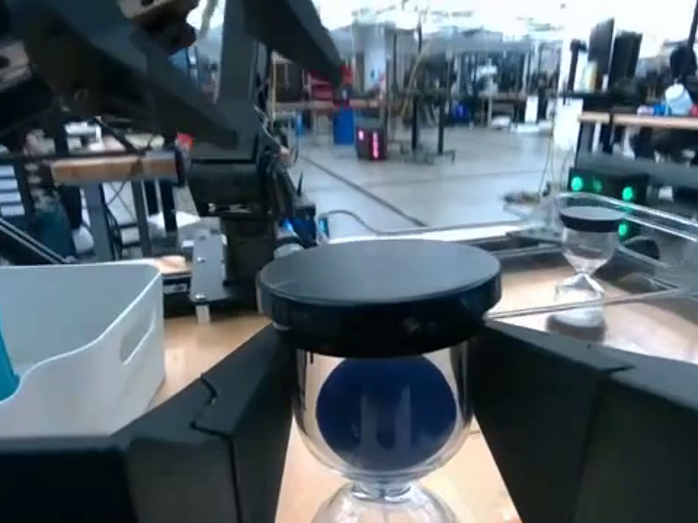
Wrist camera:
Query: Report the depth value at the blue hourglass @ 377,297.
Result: Around 0.08 m
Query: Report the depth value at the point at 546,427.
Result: Around 0.07 m
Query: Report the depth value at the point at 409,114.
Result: Around 5.18 m
